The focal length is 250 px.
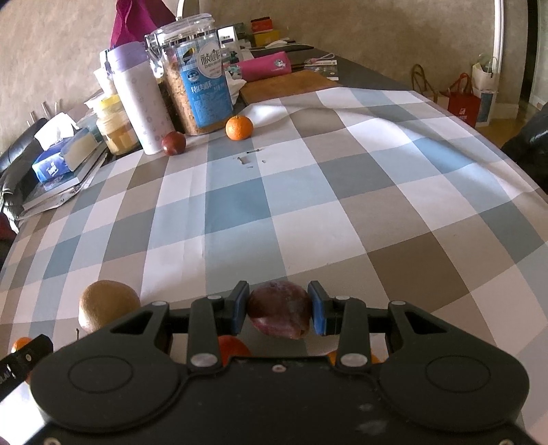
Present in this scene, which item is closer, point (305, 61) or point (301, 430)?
point (301, 430)

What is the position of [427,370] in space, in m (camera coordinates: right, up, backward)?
(0.035, -0.035, -0.047)

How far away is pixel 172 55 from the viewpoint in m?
0.269

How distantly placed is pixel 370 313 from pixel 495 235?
0.597 feet

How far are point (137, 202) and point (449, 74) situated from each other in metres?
2.118

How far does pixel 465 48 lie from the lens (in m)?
1.200

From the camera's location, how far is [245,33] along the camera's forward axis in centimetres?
105.4

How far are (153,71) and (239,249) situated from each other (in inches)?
11.08

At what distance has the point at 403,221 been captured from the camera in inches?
7.89

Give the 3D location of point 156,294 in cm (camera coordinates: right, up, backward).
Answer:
(-10.2, -5.8, -18.9)

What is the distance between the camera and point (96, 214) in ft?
0.944

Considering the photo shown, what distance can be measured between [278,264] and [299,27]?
1459 millimetres

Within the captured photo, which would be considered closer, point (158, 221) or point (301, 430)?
point (301, 430)

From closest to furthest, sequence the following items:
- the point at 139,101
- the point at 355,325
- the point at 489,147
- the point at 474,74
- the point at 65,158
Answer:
the point at 355,325
the point at 489,147
the point at 139,101
the point at 65,158
the point at 474,74

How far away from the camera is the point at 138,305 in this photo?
16.0 cm

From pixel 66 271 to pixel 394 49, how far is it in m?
1.842

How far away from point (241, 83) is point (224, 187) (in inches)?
12.22

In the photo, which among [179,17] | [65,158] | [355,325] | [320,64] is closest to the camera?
[355,325]

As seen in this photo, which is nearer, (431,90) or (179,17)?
(179,17)

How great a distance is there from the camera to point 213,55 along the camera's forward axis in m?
0.300

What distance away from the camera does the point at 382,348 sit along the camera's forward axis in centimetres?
12.7

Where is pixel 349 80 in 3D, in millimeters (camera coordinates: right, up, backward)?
(146, 303, -466)

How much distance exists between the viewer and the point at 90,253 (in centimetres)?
23.5
